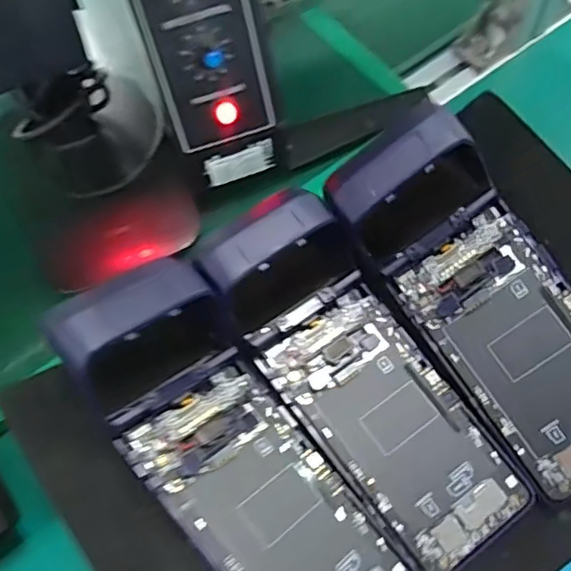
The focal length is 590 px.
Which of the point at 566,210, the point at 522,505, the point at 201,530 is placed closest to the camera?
the point at 201,530

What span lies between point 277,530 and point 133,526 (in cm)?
7.0

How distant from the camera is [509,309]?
1.075ft

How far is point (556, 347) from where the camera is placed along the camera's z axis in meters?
0.316

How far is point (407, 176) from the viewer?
1.069 feet

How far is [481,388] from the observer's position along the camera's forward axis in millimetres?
324

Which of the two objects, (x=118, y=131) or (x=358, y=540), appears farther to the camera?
(x=118, y=131)

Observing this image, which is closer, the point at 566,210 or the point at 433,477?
the point at 433,477

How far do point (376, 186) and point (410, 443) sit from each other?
14.3 centimetres

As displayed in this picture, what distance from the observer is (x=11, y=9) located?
26.1 centimetres

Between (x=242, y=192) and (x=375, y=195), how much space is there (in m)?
0.158

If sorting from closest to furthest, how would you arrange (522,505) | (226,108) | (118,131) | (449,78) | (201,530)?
(201,530) → (522,505) → (226,108) → (118,131) → (449,78)

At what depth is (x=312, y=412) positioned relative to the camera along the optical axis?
320 mm

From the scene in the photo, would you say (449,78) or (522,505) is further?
(449,78)

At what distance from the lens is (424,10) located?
69.7cm

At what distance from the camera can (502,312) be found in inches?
12.91

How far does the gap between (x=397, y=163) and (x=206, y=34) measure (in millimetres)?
140

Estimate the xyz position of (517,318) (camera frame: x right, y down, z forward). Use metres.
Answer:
(0.131, 0.020, 0.325)

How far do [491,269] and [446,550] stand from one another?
0.514 ft

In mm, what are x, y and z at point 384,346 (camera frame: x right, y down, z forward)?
(58, 36, 336)

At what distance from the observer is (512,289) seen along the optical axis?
32.9 cm

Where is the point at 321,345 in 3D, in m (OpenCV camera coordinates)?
(0.021, 0.035, 0.333)

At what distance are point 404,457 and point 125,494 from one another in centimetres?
14.8
